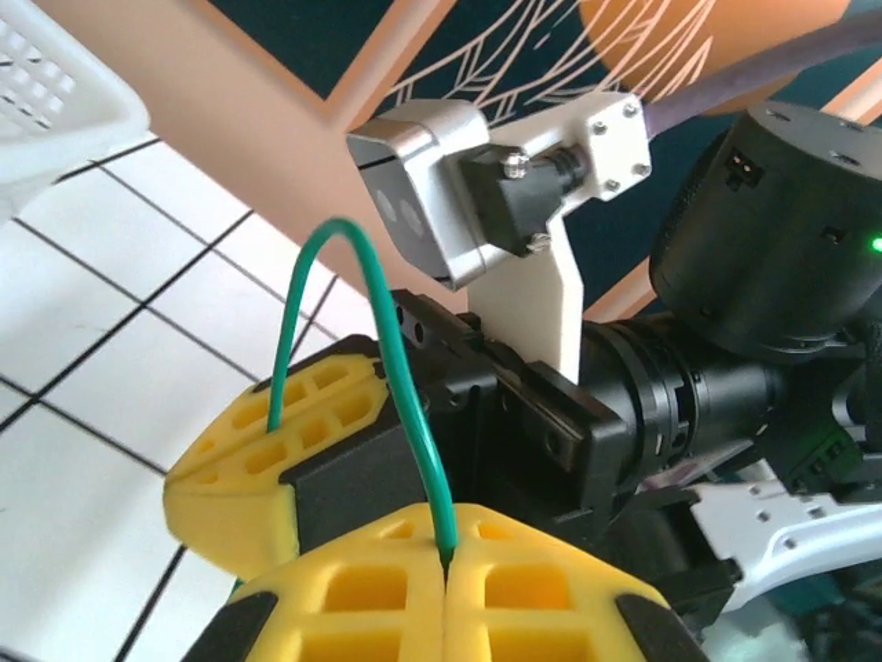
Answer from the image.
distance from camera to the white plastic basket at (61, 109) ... 30.6 centimetres
